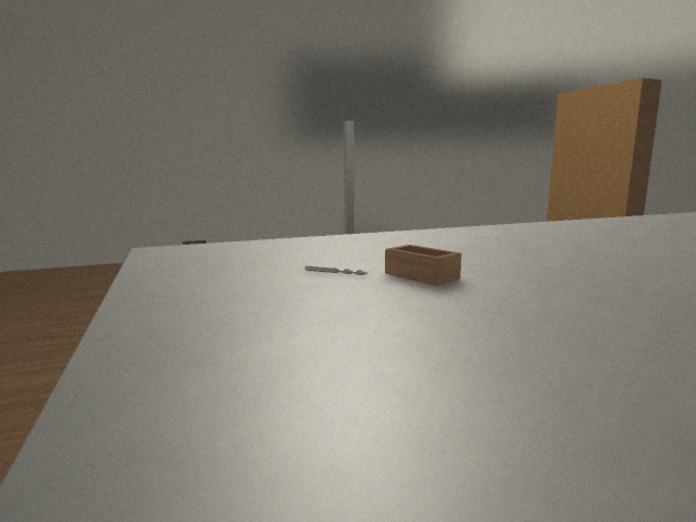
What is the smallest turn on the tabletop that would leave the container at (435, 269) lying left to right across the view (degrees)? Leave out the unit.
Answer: 48
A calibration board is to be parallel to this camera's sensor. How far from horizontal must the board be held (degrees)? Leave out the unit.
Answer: 78
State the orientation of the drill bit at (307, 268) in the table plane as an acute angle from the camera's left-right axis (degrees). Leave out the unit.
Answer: 22
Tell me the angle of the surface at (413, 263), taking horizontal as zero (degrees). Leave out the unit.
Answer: 90
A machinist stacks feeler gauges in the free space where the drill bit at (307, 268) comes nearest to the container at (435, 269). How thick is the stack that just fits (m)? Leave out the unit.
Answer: 0.023
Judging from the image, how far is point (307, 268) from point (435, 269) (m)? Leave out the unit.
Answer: 0.170
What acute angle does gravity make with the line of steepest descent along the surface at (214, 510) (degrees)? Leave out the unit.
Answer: 90
